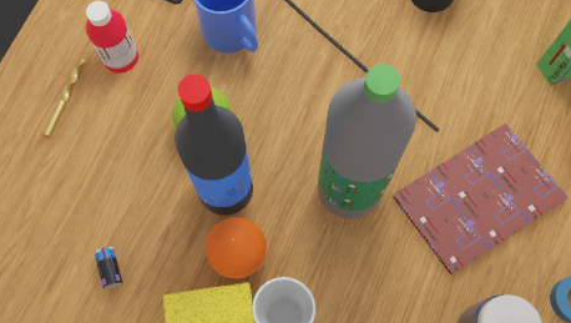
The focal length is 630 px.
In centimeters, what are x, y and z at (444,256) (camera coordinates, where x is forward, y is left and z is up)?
(81.2, -20.3, -12.2)

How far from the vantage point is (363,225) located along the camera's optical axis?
837 mm

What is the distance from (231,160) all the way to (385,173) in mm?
168

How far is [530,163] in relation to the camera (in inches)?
33.65

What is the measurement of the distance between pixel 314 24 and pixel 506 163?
0.33 metres

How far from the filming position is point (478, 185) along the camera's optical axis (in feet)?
2.77

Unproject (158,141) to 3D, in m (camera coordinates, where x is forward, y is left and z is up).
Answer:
(0.880, 0.179, 0.028)

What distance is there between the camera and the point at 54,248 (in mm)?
827

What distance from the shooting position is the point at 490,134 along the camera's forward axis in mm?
870

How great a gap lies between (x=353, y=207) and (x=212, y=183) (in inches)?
7.37

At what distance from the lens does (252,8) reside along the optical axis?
87.1cm

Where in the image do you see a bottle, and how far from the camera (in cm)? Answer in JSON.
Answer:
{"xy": [111, 38], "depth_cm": 83.8}

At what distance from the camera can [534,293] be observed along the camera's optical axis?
0.81 m

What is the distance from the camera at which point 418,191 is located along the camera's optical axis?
2.764 feet
